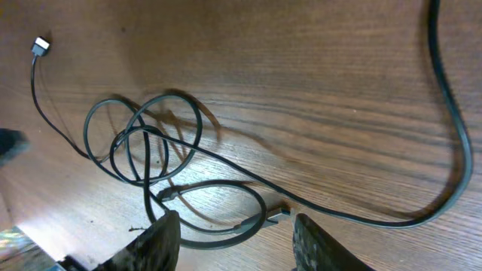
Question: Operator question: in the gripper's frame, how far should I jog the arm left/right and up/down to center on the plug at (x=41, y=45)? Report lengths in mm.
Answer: It's 249 millimetres left and 47 millimetres up.

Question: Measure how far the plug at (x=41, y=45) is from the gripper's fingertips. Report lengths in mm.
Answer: Around 355 millimetres, I'd say.

